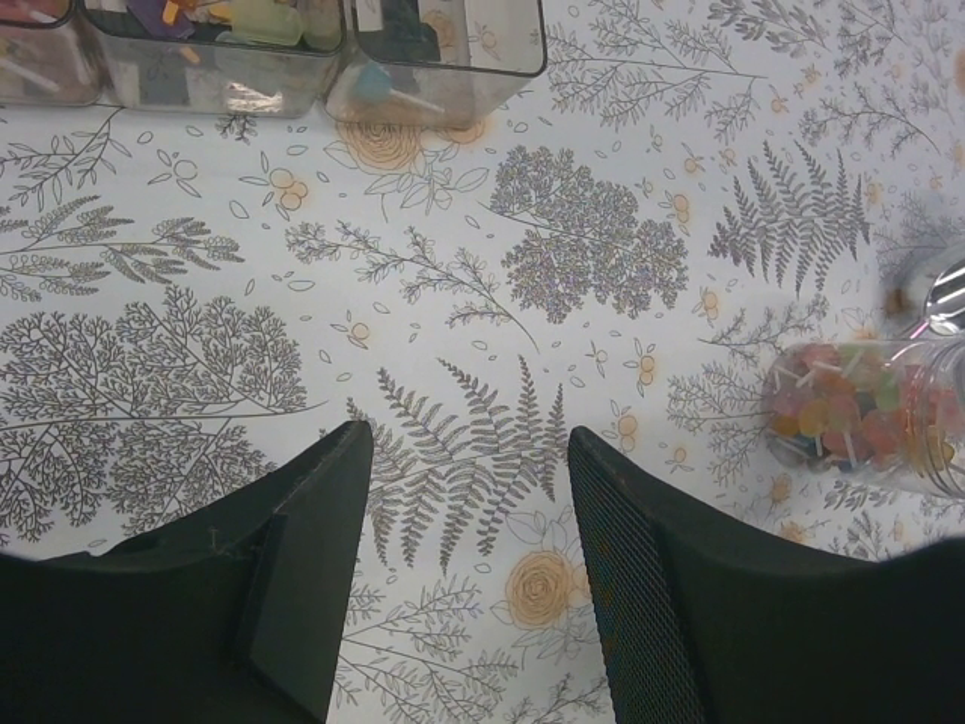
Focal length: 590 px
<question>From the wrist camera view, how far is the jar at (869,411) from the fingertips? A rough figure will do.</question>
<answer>approximately 29 centimetres</answer>
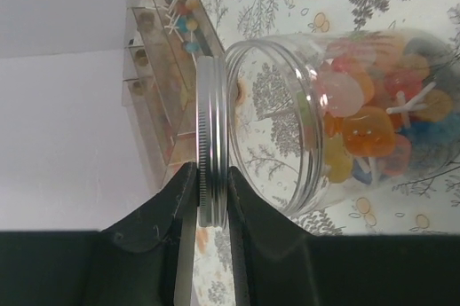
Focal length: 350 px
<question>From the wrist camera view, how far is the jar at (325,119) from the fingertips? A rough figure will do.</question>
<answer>approximately 5 centimetres</answer>
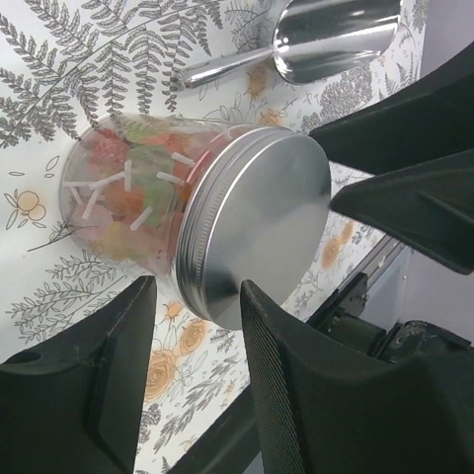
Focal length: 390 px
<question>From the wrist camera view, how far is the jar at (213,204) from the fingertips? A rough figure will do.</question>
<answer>approximately 4 centimetres</answer>
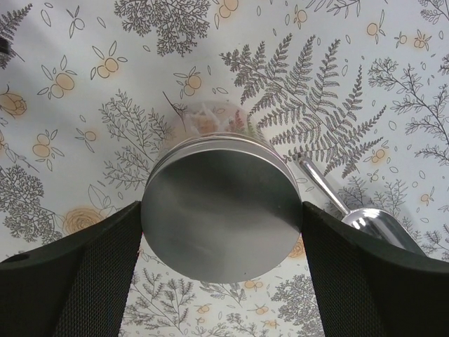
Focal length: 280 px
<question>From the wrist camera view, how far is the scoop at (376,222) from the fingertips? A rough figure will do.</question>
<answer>approximately 17 centimetres</answer>
